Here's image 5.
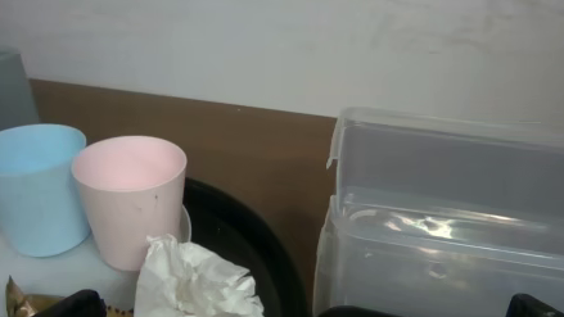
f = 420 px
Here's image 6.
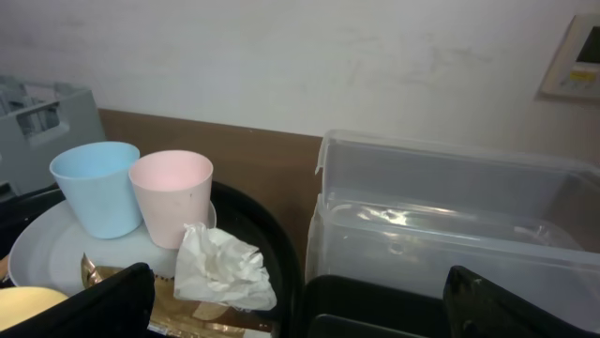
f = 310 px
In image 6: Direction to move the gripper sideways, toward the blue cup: left.
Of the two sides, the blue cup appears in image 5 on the left.
